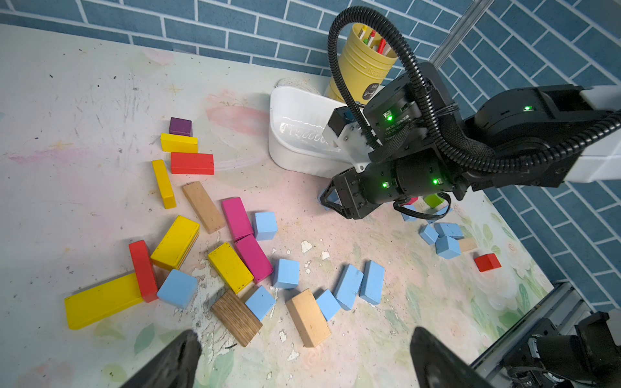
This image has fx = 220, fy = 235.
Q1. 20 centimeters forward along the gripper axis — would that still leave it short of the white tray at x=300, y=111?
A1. Yes.

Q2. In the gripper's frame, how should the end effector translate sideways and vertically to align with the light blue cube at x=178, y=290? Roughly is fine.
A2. The gripper should go 5 inches left and 4 inches down.

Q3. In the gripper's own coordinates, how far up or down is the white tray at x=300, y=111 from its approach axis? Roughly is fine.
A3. In gripper coordinates, the vertical correction needed to align with the white tray at x=300, y=111 is 2 inches up.

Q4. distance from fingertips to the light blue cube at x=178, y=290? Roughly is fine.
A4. Distance is 8 inches.

